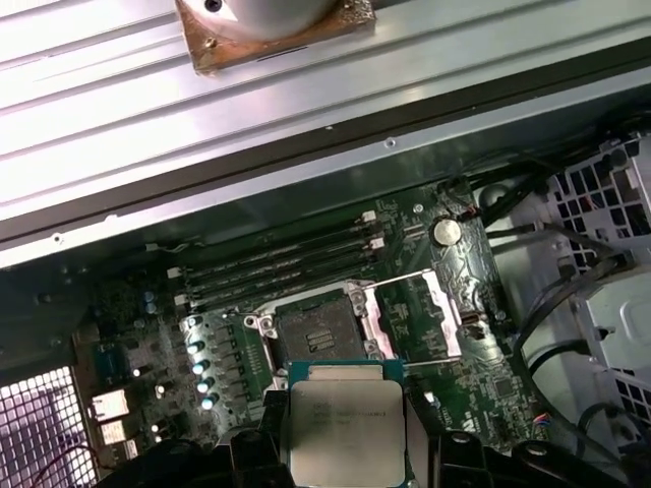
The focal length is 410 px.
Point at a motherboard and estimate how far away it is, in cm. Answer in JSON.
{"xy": [229, 309], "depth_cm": 30.4}
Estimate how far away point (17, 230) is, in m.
0.157
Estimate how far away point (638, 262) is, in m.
0.242
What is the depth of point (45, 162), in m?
0.336
